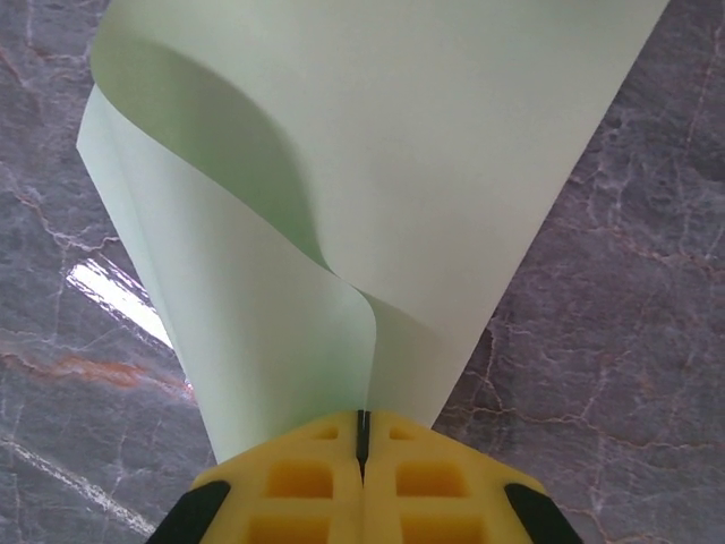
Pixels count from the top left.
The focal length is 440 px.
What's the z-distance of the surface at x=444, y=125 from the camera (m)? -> 0.087
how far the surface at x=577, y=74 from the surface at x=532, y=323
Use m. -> 0.050
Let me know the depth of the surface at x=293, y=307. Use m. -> 0.095
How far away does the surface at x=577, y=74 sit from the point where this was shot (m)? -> 0.084
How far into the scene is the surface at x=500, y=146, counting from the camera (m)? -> 0.087
